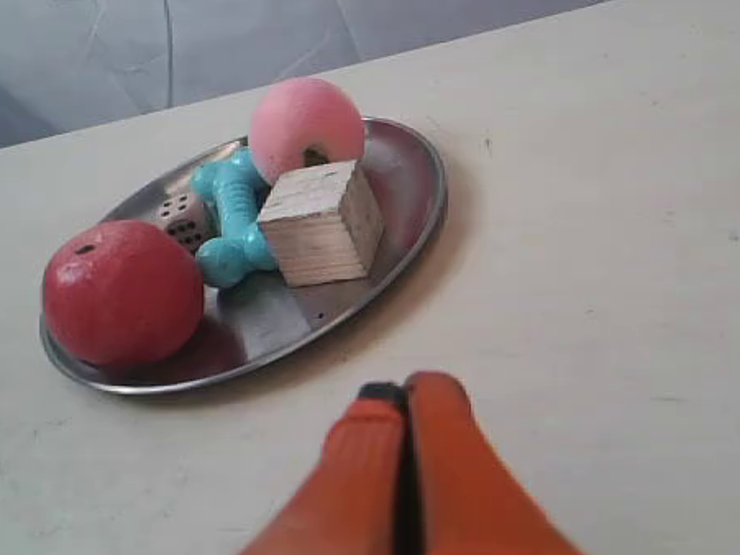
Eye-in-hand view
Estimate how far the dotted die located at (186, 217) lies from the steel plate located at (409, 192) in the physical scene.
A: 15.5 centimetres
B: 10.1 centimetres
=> A: 15.5 centimetres
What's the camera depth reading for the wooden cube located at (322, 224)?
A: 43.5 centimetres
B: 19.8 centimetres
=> A: 43.5 centimetres
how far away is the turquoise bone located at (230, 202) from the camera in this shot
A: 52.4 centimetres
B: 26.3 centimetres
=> A: 52.4 centimetres
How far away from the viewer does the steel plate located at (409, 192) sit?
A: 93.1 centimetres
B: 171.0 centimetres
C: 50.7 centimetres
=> C: 50.7 centimetres
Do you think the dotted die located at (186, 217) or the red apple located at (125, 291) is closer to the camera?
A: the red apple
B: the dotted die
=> A: the red apple
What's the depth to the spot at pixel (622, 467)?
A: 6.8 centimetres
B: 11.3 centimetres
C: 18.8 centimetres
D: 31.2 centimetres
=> D: 31.2 centimetres
